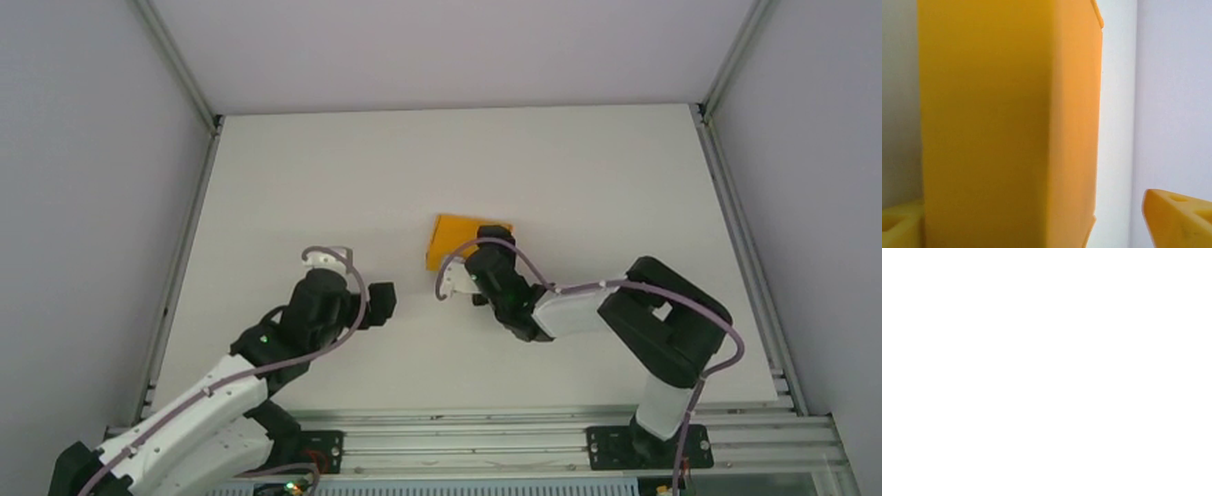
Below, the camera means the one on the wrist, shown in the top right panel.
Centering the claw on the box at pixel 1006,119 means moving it 1.4 centimeters to the left and 4.7 centimeters up.
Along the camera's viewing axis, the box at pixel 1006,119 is 6.1 centimeters out.
